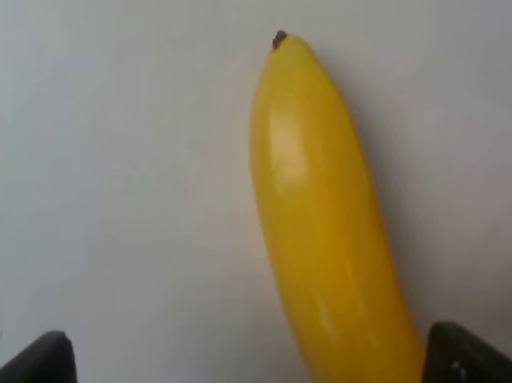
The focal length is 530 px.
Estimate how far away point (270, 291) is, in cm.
18.6
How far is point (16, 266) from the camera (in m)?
0.18
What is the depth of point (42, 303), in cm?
17.9
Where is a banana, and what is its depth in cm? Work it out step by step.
Position in the image: (355, 333)
Edge pixels: (268, 253), (381, 218)
Span in the image = √((381 − 268)² + (253 − 218)²) = 118 px
Real span ≈ 3.4 cm
Depth = focal length × real span ÷ span in the image = 530 × 3.4 ÷ 118 = 15.3 cm
